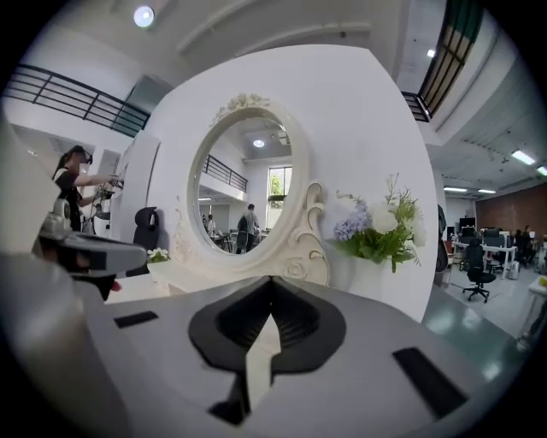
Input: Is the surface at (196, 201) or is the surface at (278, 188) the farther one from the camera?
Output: the surface at (196, 201)
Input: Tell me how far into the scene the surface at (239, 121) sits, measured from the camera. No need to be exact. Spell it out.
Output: forty-nine centimetres
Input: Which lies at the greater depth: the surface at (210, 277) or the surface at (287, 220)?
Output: the surface at (210, 277)
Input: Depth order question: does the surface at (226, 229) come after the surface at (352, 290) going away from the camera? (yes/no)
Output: yes
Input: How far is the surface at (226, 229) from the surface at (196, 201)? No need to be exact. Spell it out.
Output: twenty-two centimetres
